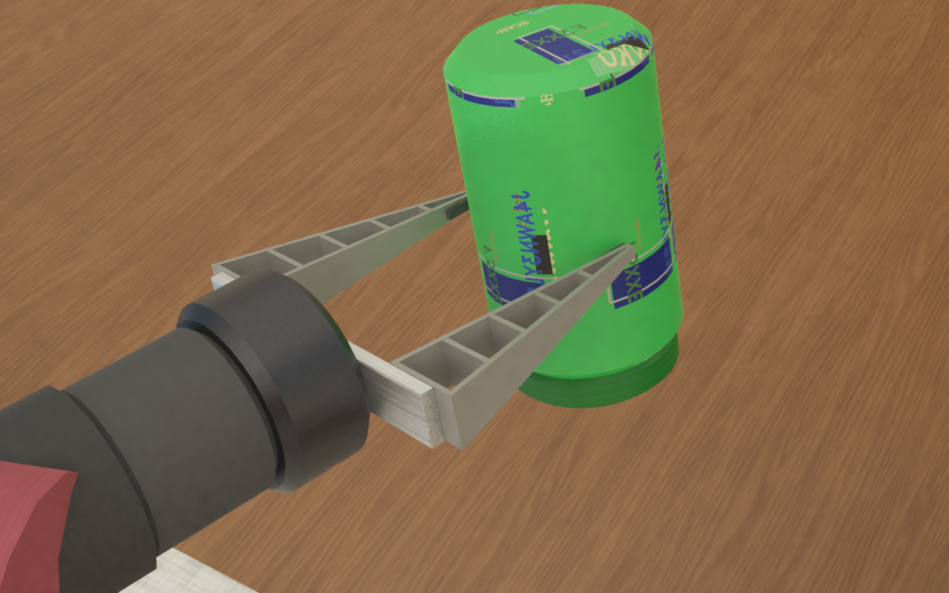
Between the point at 182,452 and the jar at 571,187, the greater distance from the camera belongs to the jar at 571,187.
Between the point at 456,67 and the point at 475,255, the greater distance from the camera belongs to the point at 475,255.
Between the point at 305,133 and the point at 383,218, the greater distance from the camera belongs to the point at 305,133.
The point at 617,105 has a depth from the camera of 53.6 centimeters.
In the real scene, the point at 383,218 and the jar at 571,187 are separated by 9.5 centimeters, point to point.
Measured point to point, the point at 182,452 and the point at 475,255 are 156.5 centimeters apart.
In camera coordinates, the point at 640,337 has a depth of 58.5 centimeters.
Measured in 3D, the distance from the point at 617,105 to the point at 640,337 is 10.0 centimeters.
